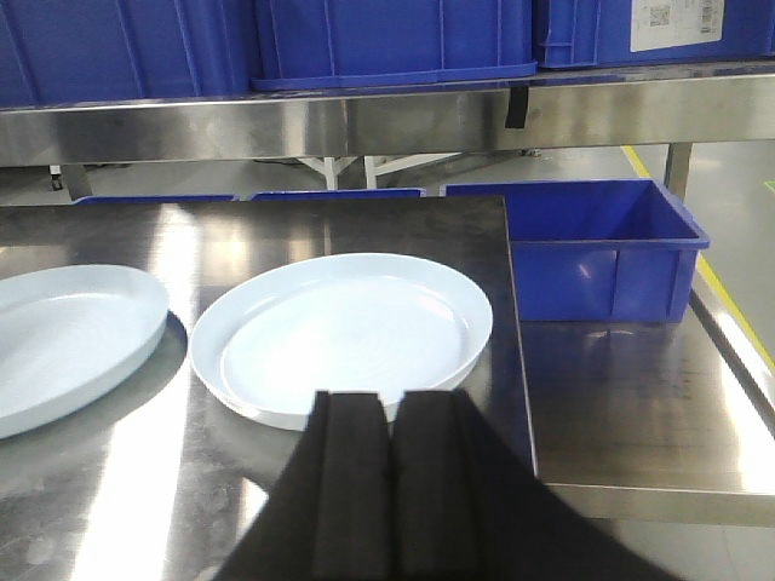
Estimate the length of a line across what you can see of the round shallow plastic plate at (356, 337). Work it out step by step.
Actual size ≈ 17.6 cm
Endpoints: (192, 355), (490, 323)
Size in pixels = sqrt((490 - 192)^2 + (355 - 323)^2) = 300 px
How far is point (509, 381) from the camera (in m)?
0.334
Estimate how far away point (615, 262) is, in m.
1.052
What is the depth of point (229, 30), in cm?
67.0
